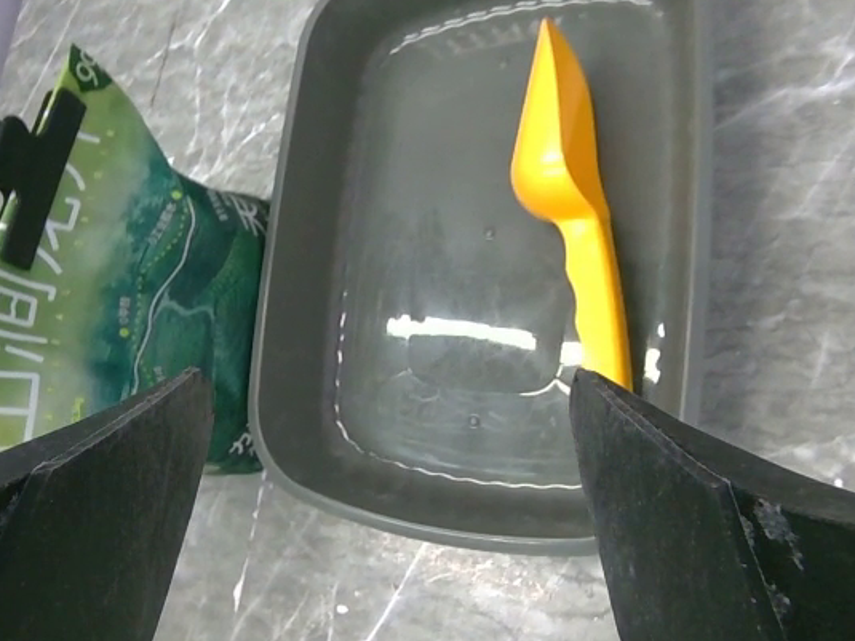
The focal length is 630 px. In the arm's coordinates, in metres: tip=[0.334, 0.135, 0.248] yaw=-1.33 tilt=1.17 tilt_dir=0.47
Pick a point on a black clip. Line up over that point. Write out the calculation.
Black clip: at (10, 157)
Going straight down, the gripper lands at: (605, 425)
Offset right in the image ≈ -0.235 m
Offset up in the image ≈ 0.125 m
Image right, in the arm's axes = (cos(yaw), sin(yaw)) = (cos(-1.33), sin(-1.33)) = (0.238, -0.971)
Image up, in the arm's axes = (-sin(yaw), cos(yaw)) = (0.971, 0.238)
Move = offset right × image right + offset up × image up = -0.235 × (0.238, -0.971) + 0.125 × (0.971, 0.238) = (0.065, 0.258) m
Target = tip + move = (0.334, 0.135) + (0.065, 0.258) = (0.399, 0.393) m
Length of the move = √(0.065² + 0.258²) = 0.266 m
Lined up to begin with (within 0.02 m)? 0.266 ≥ 0.02, so no
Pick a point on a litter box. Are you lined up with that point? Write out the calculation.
Litter box: at (419, 349)
Going straight down, the gripper lands at: (605, 425)
Offset right in the image ≈ -0.115 m
Offset up in the image ≈ 0.051 m
Image right, in the arm's axes = (cos(yaw), sin(yaw)) = (cos(-1.33), sin(-1.33)) = (0.238, -0.971)
Image up, in the arm's axes = (-sin(yaw), cos(yaw)) = (0.971, 0.238)
Move = offset right × image right + offset up × image up = -0.115 × (0.238, -0.971) + 0.051 × (0.971, 0.238) = (0.022, 0.124) m
Target = tip + move = (0.334, 0.135) + (0.022, 0.124) = (0.356, 0.259) m
Length of the move = √(0.022² + 0.124²) = 0.126 m
Lined up (within 0.02 m)? 0.126 ≥ 0.02, so no
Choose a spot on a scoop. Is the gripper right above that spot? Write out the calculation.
Scoop: at (556, 184)
Going straight down, the gripper lands at: (605, 425)
Offset right in the image ≈ -0.005 m
Offset up in the image ≈ 0.123 m
Image right, in the arm's axes = (cos(yaw), sin(yaw)) = (cos(-1.33), sin(-1.33)) = (0.238, -0.971)
Image up, in the arm's axes = (-sin(yaw), cos(yaw)) = (0.971, 0.238)
Move = offset right × image right + offset up × image up = -0.005 × (0.238, -0.971) + 0.123 × (0.971, 0.238) = (0.118, 0.034) m
Target = tip + move = (0.334, 0.135) + (0.118, 0.034) = (0.452, 0.169) m
Length of the move = √(0.118² + 0.034²) = 0.123 m
Lined up (within 0.02 m)? 0.123 ≥ 0.02, so no
